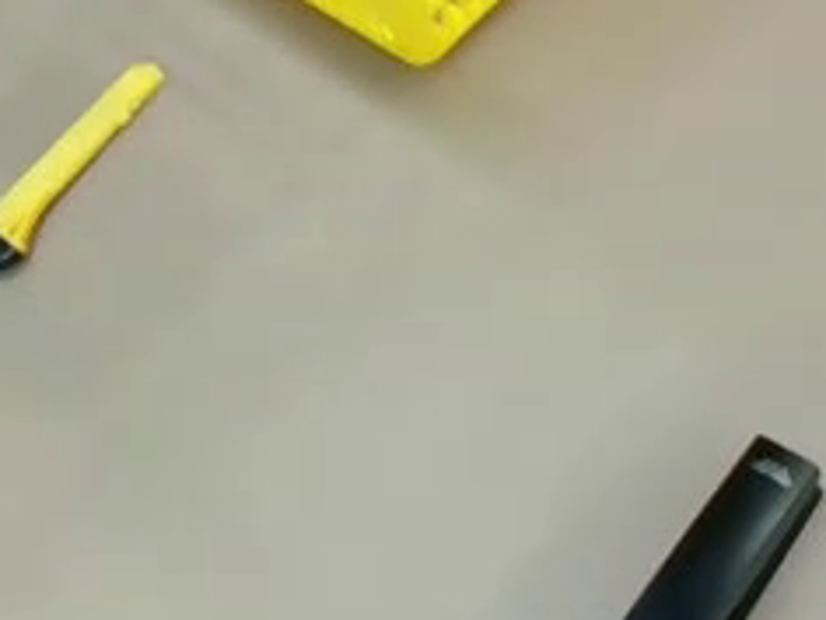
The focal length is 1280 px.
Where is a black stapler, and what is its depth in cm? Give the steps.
Location: (712, 586)
Edge pixels: (666, 561), (746, 611)
Span in pixels = √((746 − 666)² + (611 − 561)²) = 94 px
True span ≈ 3.4 cm
Depth = focal length × true span / span in pixels = 1280 × 3.4 / 94 = 46.3 cm
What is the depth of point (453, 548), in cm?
54.1
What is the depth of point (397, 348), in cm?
58.8
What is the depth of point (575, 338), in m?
0.551
